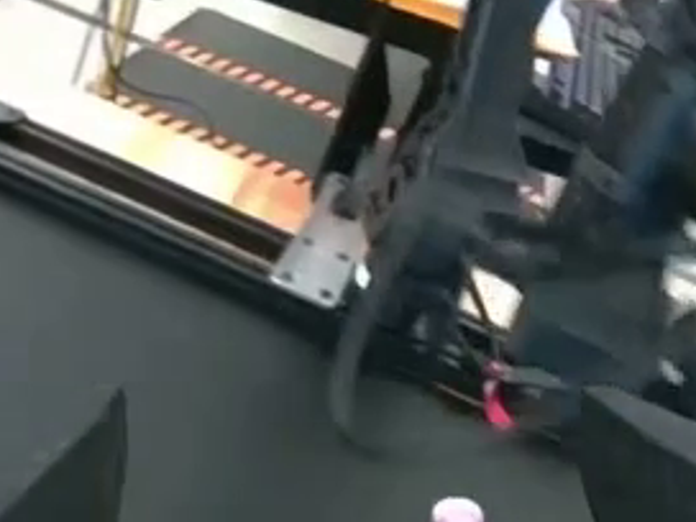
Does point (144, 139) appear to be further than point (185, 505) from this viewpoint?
Yes

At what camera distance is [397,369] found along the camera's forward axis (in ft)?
1.95

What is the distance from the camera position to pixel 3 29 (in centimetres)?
262.0

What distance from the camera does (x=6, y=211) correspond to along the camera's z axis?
22.98 inches

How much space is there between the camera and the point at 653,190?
350 mm

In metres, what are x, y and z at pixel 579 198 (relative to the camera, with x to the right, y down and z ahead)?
(0.101, -0.027, 0.375)

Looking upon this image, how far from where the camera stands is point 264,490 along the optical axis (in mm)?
472

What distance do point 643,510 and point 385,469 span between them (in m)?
0.44

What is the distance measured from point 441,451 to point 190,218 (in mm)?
262

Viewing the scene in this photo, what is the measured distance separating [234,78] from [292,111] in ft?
0.81

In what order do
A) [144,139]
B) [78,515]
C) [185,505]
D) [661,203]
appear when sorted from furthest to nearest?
[144,139], [185,505], [661,203], [78,515]

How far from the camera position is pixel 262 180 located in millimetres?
738

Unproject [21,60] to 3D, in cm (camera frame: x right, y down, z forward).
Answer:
(-101.8, -62.6, 251.2)

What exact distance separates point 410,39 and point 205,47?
219.1cm

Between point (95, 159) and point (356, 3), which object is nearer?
point (95, 159)

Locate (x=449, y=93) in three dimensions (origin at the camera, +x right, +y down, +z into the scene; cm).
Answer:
(6.2, -10.5, 53.1)

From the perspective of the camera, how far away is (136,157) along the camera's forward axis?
0.69 meters

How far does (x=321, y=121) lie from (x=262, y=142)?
31.6 centimetres

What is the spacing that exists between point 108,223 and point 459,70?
27.3 cm

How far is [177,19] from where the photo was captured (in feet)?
9.82

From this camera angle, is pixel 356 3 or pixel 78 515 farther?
pixel 356 3

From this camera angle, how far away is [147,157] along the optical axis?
700 millimetres

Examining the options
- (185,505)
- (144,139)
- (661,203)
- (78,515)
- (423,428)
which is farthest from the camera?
(144,139)
